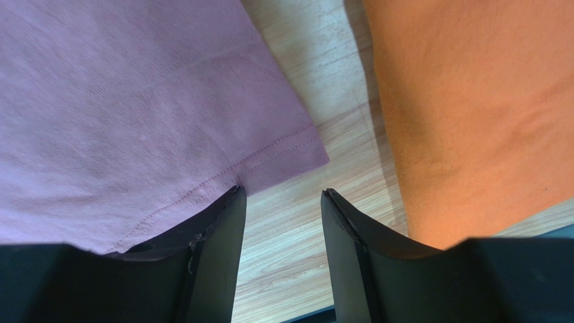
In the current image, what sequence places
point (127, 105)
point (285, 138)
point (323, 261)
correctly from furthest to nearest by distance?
point (323, 261) > point (285, 138) > point (127, 105)

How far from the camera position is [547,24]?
0.288 ft

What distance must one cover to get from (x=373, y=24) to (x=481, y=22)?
0.03 meters

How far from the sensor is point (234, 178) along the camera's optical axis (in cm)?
14.8

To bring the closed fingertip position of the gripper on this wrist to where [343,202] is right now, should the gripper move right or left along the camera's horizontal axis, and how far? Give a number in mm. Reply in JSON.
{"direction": "right", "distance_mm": 26}

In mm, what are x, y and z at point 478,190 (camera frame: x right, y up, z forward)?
(89, -14, 131)

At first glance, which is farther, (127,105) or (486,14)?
(127,105)

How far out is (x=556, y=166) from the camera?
0.14 m

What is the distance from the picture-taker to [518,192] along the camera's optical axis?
144 mm

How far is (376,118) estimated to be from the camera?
0.14 m

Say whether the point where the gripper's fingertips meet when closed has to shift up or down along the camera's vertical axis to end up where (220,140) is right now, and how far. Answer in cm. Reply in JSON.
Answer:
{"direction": "up", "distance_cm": 2.6}

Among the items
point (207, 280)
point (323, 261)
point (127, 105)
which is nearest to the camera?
point (207, 280)

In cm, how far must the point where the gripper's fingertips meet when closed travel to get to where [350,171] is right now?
4.1

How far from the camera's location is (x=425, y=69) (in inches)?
3.83

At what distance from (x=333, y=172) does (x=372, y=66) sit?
0.194 ft

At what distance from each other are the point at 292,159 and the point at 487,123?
3.32 inches

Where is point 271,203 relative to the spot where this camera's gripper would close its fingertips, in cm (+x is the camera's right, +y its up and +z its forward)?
(-0.6, -0.8, 1.7)

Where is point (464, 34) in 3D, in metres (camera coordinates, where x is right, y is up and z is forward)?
(0.057, 0.039, 0.090)

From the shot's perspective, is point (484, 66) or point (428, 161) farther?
point (428, 161)

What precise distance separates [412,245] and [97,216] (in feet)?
0.48

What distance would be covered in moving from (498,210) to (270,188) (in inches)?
4.68

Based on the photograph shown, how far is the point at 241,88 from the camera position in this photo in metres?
0.12

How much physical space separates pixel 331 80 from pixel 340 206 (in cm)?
5.6

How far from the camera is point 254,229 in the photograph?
17.8 cm

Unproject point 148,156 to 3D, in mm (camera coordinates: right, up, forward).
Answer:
(-62, 2, 131)

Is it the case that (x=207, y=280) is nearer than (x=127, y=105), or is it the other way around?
(x=207, y=280)

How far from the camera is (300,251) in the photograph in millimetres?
196
